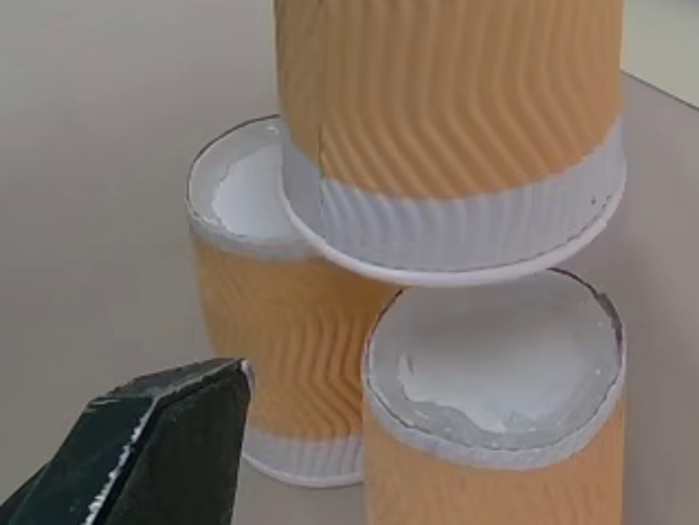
* **closer to camera (the point at (475,337) vs the point at (429,71)):** the point at (429,71)
* **closer to camera (the point at (544,5) vs the point at (326,361)):** the point at (544,5)
* **closer to camera (the point at (286,262) vs the point at (264,473)):** the point at (286,262)
* **the point at (684,137) range from camera:** 35.3 centimetres
* **the point at (684,137) / the point at (544,5) distance:** 25.3 centimetres
* **range the point at (326,361) to the point at (264,473):** 5.5 centimetres
